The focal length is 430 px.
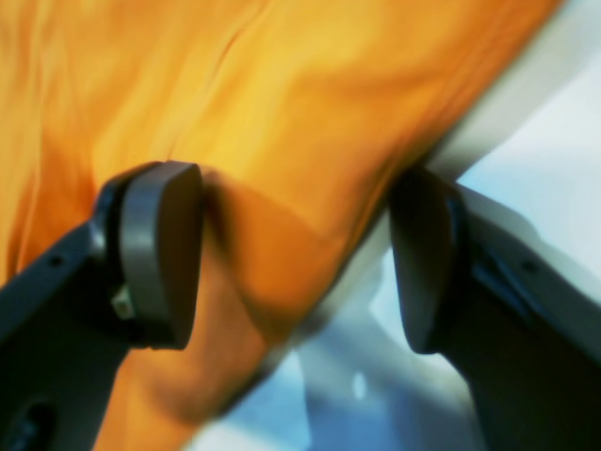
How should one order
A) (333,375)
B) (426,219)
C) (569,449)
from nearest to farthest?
(569,449) < (426,219) < (333,375)

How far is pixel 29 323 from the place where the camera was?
0.063m

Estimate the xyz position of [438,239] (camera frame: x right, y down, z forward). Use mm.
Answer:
(27, 3, 84)

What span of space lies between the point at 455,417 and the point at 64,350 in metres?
0.090

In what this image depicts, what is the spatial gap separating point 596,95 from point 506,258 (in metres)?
0.047

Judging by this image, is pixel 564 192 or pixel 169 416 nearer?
pixel 564 192

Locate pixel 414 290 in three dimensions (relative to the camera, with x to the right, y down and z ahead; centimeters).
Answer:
(2.4, 1.4, 9.2)

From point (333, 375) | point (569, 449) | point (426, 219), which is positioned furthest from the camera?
point (333, 375)

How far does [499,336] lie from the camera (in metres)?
0.071

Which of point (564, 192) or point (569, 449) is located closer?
point (569, 449)

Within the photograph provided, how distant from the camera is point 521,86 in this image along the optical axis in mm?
98

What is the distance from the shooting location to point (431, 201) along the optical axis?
87 millimetres

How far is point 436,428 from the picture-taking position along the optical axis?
0.356 ft

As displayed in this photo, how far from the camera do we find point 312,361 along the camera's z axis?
0.126 m

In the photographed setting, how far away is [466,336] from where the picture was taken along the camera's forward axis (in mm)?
81

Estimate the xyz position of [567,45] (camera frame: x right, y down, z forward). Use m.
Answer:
(0.059, -0.040, 0.095)

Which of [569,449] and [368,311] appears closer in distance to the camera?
[569,449]

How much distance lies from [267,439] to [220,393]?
22 mm

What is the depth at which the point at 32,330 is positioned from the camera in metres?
0.064

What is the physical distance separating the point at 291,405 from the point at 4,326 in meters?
0.090

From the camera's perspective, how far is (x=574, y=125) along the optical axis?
9.4 cm
